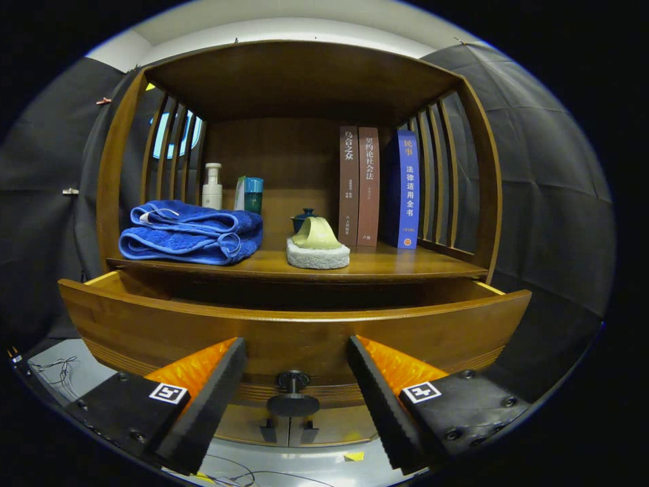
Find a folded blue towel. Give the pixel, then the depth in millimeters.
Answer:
(190, 233), 221 millimeters

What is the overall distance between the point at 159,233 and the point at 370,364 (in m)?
0.26

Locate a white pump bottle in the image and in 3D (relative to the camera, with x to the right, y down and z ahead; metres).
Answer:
(213,187), at (-0.223, -0.136, 0.398)

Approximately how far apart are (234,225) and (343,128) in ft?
0.99

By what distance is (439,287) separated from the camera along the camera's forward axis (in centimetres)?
30.3

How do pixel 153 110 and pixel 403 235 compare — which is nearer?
pixel 403 235

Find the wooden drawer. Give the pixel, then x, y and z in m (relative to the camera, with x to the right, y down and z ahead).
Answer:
[293,328], at (-0.019, 0.063, 0.133)

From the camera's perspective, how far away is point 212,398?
0.204 ft

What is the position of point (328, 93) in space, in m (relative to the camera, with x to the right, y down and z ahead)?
(0.021, -0.363, 0.364)

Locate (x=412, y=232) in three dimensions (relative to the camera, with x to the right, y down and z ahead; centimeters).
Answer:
(16.7, -2.5, 39.9)

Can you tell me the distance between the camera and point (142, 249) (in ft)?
0.68

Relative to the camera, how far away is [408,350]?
0.15m

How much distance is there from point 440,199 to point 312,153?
0.33 m

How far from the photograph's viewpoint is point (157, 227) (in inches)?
8.32

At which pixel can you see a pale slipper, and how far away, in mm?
(318,245), 241 mm

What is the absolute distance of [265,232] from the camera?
0.52 m

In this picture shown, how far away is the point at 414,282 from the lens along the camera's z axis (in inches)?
9.20

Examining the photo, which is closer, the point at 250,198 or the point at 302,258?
the point at 302,258

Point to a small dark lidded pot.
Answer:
(301, 218)

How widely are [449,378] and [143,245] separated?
319 millimetres

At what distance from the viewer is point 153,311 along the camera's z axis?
119 mm

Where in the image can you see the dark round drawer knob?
[293,396]

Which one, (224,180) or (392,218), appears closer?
(392,218)
